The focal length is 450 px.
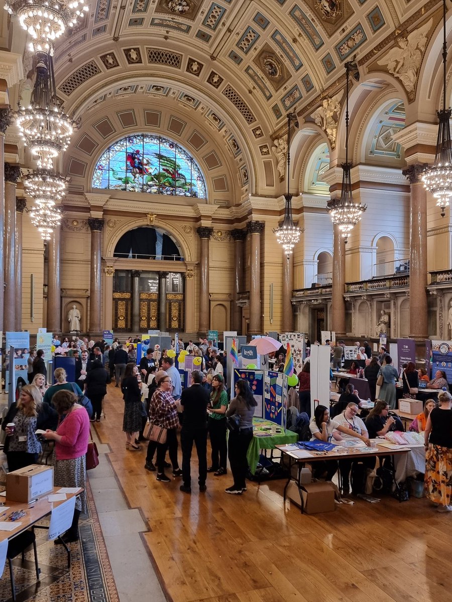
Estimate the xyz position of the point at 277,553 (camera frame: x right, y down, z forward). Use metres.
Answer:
(0.48, 2.32, 4.15)

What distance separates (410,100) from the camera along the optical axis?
46.2 ft

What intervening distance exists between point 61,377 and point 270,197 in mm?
19073

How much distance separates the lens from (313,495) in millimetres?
5047

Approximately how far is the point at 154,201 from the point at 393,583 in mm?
23590

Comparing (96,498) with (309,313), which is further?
(309,313)

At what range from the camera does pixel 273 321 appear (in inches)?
907

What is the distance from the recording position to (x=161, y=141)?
85.1 feet

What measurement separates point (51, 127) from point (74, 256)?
1581 centimetres

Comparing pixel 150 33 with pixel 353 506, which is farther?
pixel 150 33

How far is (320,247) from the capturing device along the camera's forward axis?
22.3 meters

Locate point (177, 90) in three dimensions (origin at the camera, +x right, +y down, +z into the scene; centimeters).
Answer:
(-247, -1075, 2298)

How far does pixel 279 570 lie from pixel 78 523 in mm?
2086

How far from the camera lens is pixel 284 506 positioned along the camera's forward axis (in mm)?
5266

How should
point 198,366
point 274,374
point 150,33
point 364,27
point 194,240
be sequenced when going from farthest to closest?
point 194,240
point 150,33
point 364,27
point 198,366
point 274,374

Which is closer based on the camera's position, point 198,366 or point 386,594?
point 386,594

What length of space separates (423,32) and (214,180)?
47.2 ft

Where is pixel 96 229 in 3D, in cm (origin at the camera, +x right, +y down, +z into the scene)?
(-673, -371, 2342)

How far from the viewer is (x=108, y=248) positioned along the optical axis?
24.2 meters

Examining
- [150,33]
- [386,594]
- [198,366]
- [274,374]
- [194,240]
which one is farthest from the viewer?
[194,240]

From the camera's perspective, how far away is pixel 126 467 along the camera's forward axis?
6.61m

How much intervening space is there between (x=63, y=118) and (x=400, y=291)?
11.7m

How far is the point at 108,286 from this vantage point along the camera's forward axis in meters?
24.1
